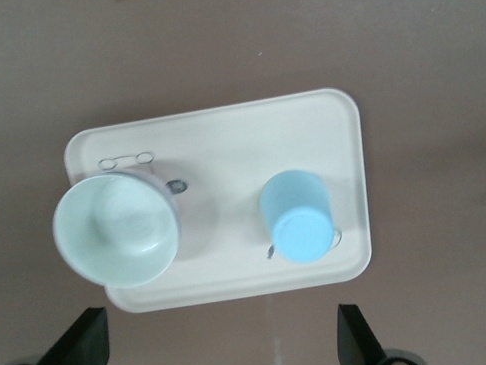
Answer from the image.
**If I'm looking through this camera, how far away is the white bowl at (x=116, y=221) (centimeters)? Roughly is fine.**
41

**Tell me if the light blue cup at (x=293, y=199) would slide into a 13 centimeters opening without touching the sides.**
yep

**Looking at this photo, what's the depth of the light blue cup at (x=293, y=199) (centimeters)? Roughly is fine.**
36

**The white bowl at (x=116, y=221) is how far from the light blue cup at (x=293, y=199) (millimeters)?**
191

